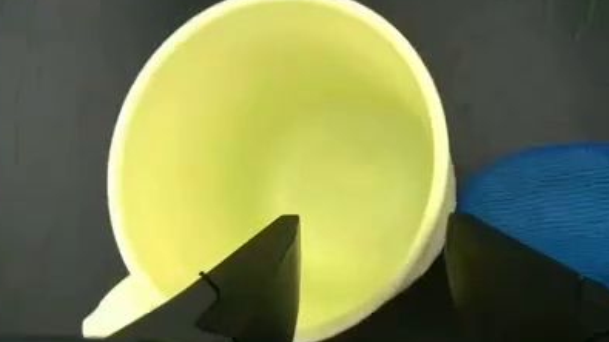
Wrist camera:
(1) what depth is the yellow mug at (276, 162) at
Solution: 17.6 centimetres
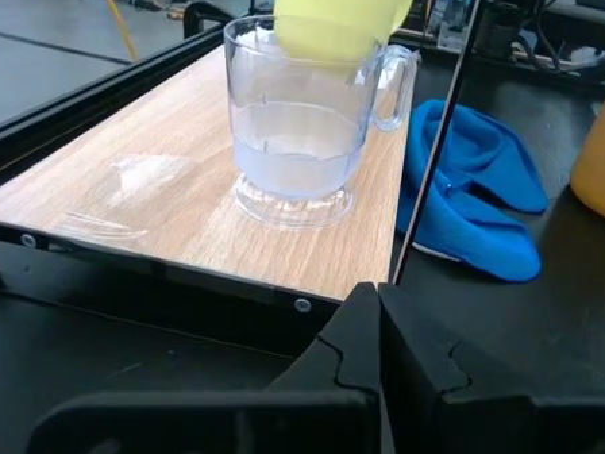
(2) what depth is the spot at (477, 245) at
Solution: 26.8 centimetres
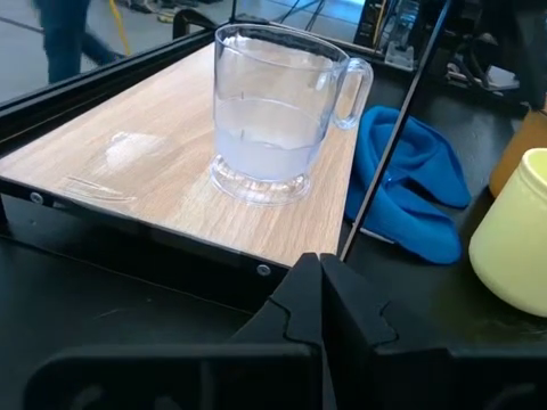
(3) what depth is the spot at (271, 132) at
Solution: 19.2 centimetres
